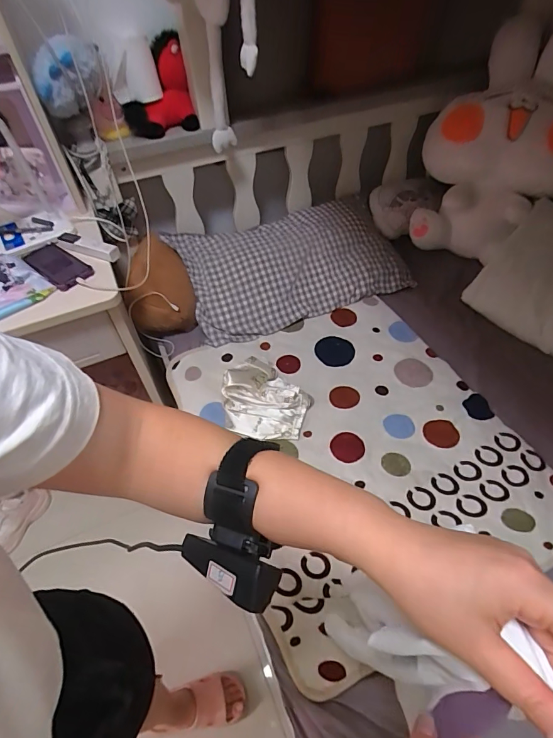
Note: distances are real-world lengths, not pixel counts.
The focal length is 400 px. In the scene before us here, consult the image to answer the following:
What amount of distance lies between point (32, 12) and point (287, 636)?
4.122ft

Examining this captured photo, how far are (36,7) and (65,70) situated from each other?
3.94 inches

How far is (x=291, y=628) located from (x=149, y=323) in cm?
83.2

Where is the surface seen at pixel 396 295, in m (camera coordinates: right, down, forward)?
(0.387, -0.236, 1.289)

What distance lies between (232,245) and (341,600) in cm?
98.1

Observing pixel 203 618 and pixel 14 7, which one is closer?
pixel 14 7

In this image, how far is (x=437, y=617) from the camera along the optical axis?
0.675 feet

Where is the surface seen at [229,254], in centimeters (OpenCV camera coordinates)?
(-14.5, -34.8, 122.2)

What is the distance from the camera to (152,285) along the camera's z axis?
3.581 ft

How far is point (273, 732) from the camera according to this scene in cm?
94.5

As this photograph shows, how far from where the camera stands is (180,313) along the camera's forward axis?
44.71 inches

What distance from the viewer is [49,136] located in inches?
36.75

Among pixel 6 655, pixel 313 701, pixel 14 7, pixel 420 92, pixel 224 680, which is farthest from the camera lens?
pixel 420 92

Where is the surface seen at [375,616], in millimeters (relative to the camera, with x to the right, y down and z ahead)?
(178, 445, 719)

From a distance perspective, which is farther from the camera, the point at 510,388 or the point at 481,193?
the point at 481,193

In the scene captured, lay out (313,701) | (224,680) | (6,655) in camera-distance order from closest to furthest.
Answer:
(6,655) → (313,701) → (224,680)

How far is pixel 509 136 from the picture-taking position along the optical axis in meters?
1.121

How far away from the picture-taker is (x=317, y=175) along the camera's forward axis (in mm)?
1379

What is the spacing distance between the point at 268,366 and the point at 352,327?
29.5cm

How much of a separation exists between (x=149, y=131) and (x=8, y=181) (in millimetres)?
379

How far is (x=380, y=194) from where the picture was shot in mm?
1423

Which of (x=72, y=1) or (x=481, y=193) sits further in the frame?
(x=481, y=193)

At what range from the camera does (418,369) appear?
3.598ft
